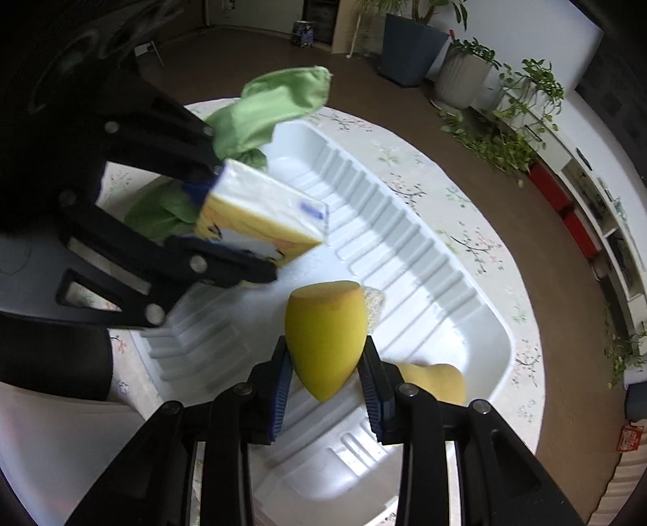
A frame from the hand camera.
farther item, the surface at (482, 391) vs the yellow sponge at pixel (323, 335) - The surface at (482, 391)
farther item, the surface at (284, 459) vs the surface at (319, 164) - The surface at (319, 164)
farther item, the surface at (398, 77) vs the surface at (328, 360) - The surface at (398, 77)
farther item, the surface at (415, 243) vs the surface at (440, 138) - The surface at (440, 138)
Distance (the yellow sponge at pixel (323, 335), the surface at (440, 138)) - 1.350 m
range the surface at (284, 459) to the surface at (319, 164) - 0.221 m
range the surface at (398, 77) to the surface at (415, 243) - 1.751 m
